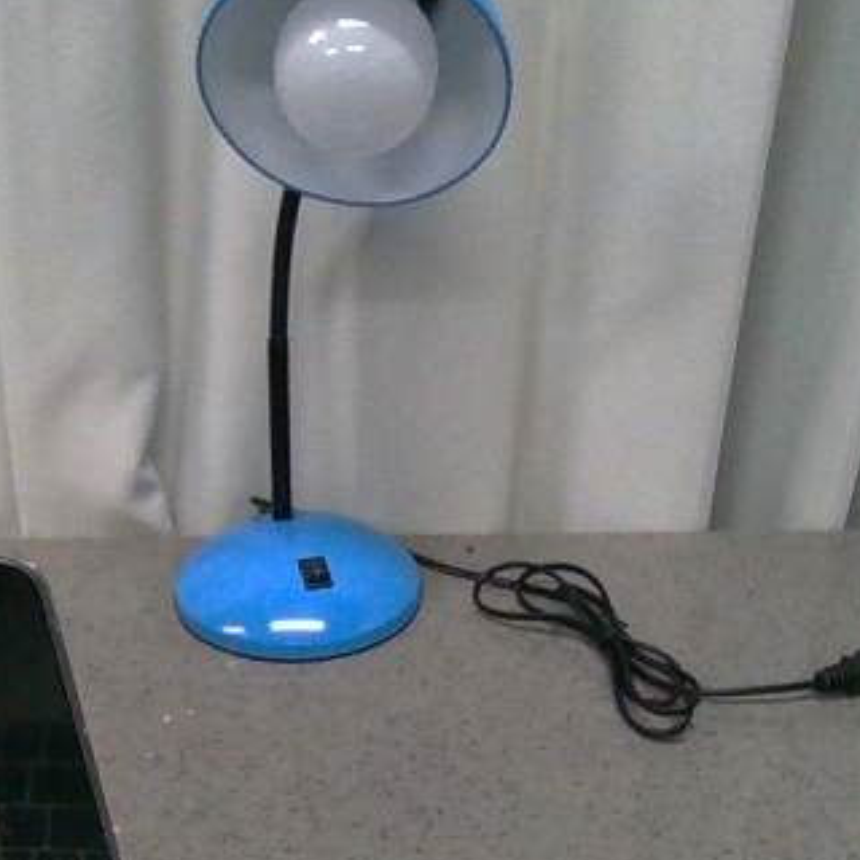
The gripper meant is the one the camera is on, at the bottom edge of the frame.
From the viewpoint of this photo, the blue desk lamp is 368 mm away.
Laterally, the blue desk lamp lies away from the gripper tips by 3 mm to the left.
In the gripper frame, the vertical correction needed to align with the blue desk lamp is 47 mm up.
